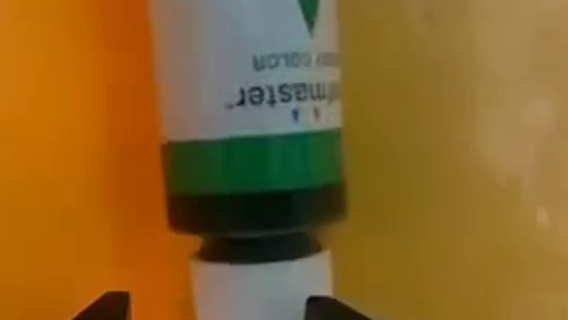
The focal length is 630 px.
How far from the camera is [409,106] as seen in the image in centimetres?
13.4

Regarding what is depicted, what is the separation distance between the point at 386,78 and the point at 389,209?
0.03 m

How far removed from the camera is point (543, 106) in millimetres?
130

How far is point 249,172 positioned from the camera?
10.6cm

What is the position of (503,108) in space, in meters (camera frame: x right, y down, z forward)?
(0.041, -0.009, 0.131)

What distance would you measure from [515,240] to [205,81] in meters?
0.07

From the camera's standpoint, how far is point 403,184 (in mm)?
135

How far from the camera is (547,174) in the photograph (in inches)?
5.14

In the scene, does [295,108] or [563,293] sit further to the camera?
[563,293]

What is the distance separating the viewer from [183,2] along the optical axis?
0.348 feet

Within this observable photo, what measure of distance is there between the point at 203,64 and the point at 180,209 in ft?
0.08

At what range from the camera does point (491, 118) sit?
0.13 metres

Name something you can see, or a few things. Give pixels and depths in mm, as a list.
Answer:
- green bottle (247, 97): 106 mm

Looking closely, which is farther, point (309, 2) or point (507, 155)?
point (507, 155)

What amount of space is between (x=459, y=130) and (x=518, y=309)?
0.04 m

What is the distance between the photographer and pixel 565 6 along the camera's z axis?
0.13 meters

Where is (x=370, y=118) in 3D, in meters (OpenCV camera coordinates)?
(0.017, -0.008, 0.136)
